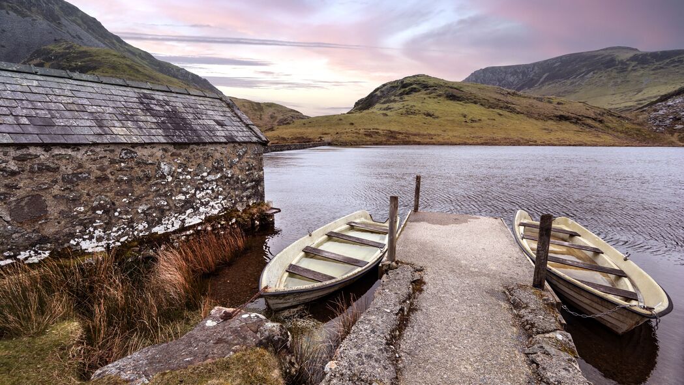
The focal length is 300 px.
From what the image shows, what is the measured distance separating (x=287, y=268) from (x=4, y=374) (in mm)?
4961

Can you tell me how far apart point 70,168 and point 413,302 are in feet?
26.6

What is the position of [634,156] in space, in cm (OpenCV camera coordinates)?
(4633, -574, 4722)

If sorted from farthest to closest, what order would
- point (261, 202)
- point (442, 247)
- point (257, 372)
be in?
point (261, 202)
point (442, 247)
point (257, 372)

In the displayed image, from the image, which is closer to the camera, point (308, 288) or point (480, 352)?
point (480, 352)

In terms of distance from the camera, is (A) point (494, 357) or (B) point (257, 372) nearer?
(B) point (257, 372)

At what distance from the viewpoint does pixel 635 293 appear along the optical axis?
640 centimetres

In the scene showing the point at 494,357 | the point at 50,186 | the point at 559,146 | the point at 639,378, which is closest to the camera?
the point at 494,357

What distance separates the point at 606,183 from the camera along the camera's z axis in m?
23.9

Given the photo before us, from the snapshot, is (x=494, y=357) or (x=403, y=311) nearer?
(x=494, y=357)

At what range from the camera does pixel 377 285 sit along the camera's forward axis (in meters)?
8.52

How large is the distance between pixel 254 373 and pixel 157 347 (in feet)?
4.71

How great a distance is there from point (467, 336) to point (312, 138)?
72.6 metres

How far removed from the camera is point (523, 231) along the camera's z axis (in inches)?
437

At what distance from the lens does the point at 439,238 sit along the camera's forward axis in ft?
31.4

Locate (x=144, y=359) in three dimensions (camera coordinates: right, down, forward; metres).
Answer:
(-2.41, 2.04, 3.62)

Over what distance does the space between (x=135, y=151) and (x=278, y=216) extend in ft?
25.5

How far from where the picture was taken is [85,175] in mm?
7039

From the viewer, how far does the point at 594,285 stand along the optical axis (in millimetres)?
6734

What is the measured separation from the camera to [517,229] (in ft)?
33.6

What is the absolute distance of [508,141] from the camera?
7331 cm

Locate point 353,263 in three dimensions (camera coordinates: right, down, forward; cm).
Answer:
(29, 187, 788)

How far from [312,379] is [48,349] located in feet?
12.0
